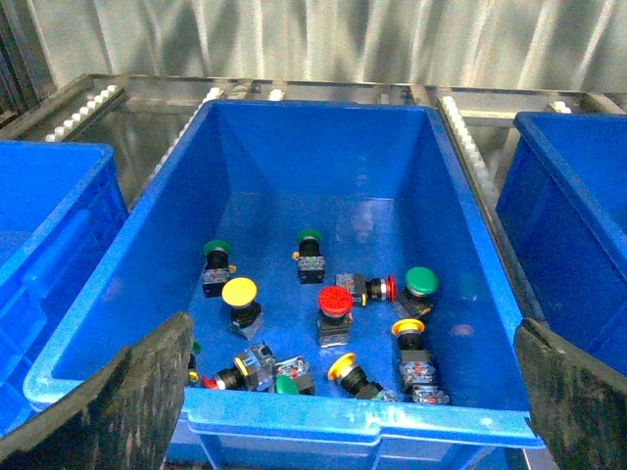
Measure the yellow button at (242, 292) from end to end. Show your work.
Real span ≈ 3.9 cm
Endpoints: (222, 292), (257, 292)
Span in the image = 257 − 222 = 35 px
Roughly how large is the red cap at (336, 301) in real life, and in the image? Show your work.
Real span ≈ 3.8 cm
Endpoints: (318, 301), (353, 301)
Span in the image = 353 − 318 = 35 px
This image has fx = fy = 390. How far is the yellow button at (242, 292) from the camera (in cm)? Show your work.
Distance = focal length × real span ÷ span in the image = 390 × 3.9 ÷ 35 = 43.5 cm
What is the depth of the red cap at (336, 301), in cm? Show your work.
Distance = focal length × real span ÷ span in the image = 390 × 3.8 ÷ 35 = 42.3 cm
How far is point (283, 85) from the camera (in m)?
0.982
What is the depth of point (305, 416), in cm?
23.8
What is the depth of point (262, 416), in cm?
23.8
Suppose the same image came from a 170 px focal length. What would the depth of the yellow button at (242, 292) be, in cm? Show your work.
Distance = focal length × real span ÷ span in the image = 170 × 3.9 ÷ 35 = 18.9 cm
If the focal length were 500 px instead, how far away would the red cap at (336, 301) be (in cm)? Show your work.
Distance = focal length × real span ÷ span in the image = 500 × 3.8 ÷ 35 = 54.3 cm
